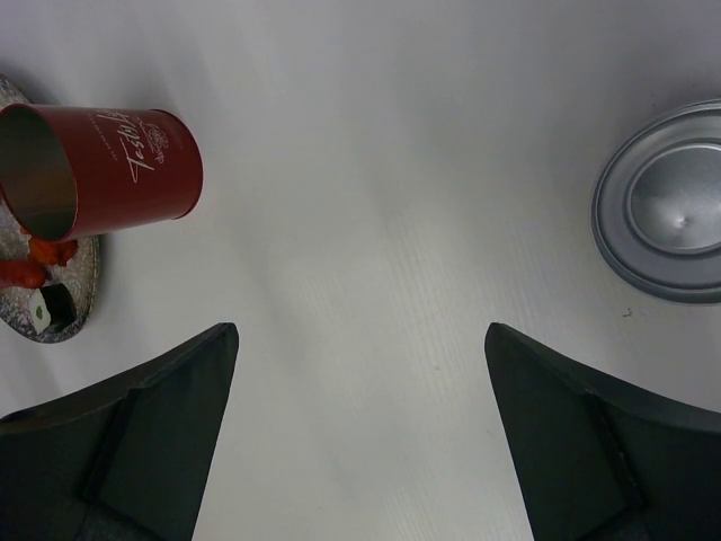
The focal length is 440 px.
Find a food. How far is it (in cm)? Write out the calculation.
Position in the image: (51, 307)
Edges: (44, 288), (59, 331)
Size in pixels = √((59 - 44)² + (331 - 288)²) = 46 px
Physical size ≈ 4.5 cm
Depth = focal length · physical size / size in pixels = 440 · 4.5 / 46 = 43.0 cm
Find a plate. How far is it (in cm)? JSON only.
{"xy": [79, 276], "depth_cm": 43.3}
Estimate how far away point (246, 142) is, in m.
0.311
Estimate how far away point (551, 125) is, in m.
0.226
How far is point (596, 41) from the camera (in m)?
0.208
